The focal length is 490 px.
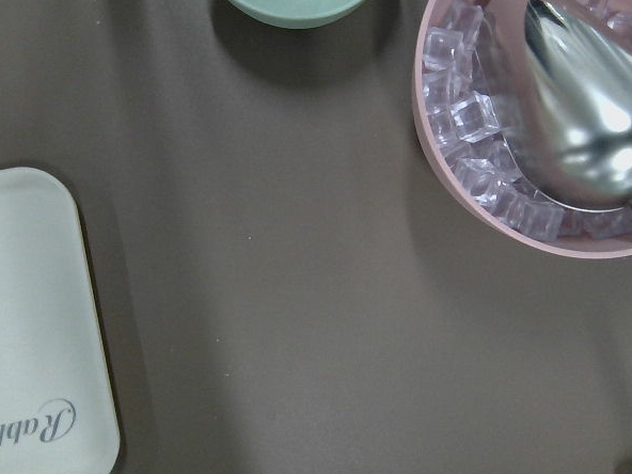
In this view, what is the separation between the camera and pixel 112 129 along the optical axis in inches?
13.59

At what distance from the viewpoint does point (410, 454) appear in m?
0.354

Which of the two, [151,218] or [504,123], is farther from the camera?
[151,218]

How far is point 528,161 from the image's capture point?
289 mm

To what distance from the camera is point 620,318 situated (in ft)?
1.194

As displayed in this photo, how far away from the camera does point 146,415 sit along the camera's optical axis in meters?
0.344

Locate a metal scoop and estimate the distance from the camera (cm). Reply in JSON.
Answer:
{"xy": [591, 106], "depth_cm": 26.9}

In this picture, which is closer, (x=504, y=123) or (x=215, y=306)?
(x=504, y=123)

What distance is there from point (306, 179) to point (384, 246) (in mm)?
73

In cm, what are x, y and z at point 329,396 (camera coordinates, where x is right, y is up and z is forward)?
(0.9, -11.3, 35.1)

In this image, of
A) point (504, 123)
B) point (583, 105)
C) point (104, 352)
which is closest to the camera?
point (583, 105)

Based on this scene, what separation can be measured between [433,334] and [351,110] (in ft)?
0.565

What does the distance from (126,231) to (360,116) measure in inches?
7.24

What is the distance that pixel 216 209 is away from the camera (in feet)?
1.144

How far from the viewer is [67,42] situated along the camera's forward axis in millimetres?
344

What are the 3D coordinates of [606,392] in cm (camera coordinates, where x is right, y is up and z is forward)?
(21.5, -11.5, 36.3)

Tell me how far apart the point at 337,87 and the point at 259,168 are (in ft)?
0.267

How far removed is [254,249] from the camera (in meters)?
0.350
